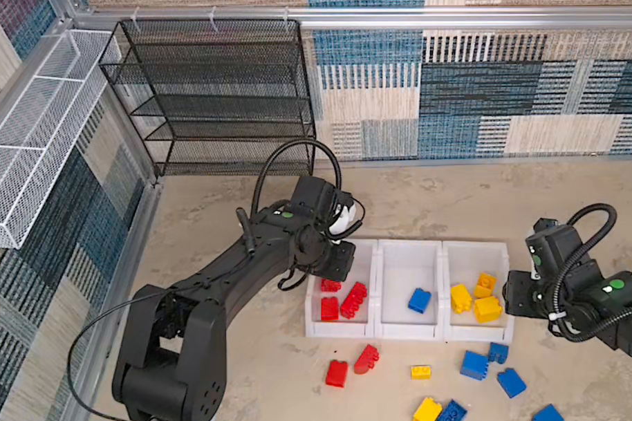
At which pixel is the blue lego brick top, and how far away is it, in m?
(497, 352), 0.909 m
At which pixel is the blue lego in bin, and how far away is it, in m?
(419, 301), 0.995 m
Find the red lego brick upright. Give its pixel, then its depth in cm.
(337, 372), 92.2 cm
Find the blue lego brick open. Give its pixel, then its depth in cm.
(474, 365), 89.9 cm
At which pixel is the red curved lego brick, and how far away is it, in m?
(368, 358), 0.904 m
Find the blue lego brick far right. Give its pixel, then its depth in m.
(547, 418), 0.855 m
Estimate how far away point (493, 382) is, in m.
0.900
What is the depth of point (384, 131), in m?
1.204
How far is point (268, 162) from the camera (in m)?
0.811
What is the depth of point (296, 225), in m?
0.684
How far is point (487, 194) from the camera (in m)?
1.187
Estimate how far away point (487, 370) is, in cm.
90.0
